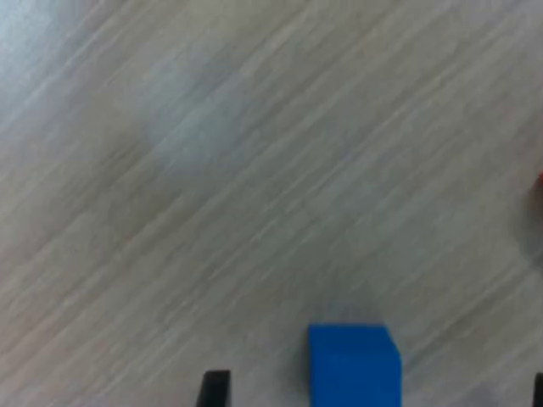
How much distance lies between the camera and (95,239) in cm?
17.0

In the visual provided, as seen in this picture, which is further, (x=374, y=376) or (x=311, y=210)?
(x=311, y=210)

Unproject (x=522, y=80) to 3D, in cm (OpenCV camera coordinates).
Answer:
(7.6, -3.8, 15.9)

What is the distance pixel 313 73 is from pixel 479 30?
5.1 cm

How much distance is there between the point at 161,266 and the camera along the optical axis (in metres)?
0.171

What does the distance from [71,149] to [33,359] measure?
0.237ft

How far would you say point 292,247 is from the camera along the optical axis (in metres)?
0.168

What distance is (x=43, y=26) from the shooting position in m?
0.162

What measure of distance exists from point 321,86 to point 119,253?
3.33 inches

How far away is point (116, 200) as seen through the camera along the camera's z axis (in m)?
0.168

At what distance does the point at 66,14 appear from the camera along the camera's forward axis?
6.35 inches

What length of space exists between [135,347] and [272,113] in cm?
9.0

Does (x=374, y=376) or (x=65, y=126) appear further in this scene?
(x=65, y=126)

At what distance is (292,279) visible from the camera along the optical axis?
170 millimetres

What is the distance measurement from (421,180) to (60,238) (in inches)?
4.63

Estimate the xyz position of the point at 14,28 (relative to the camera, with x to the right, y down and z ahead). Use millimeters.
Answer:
(-79, -55, 162)

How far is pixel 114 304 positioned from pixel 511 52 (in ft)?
0.486

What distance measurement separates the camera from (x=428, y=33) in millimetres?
159

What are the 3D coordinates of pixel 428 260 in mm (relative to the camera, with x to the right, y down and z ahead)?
(51, 18, 167)

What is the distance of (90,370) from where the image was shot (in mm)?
176
